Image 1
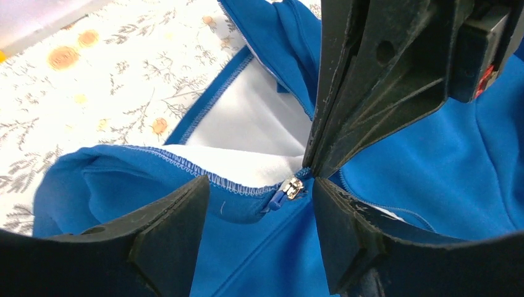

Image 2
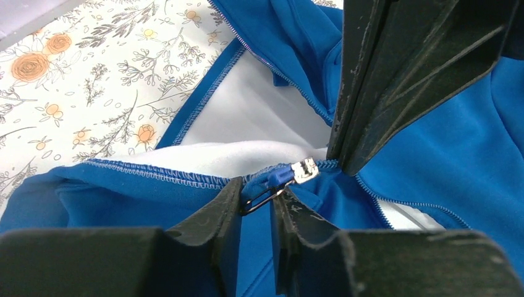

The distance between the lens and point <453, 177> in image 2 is 26.4 centimeters.
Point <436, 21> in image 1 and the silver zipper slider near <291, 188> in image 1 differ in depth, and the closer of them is point <436, 21> in image 1.
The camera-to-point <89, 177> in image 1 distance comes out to 22.1 centimeters.
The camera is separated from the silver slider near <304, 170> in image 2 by 11.2 centimeters.
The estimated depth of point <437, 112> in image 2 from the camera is 28.3 centimeters.
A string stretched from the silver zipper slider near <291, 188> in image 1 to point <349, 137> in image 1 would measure 4.1 centimeters.
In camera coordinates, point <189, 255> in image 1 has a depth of 11.4 centimeters.
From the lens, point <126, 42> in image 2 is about 31.7 centimeters away.
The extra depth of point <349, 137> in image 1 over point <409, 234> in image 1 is 7.0 centimeters.
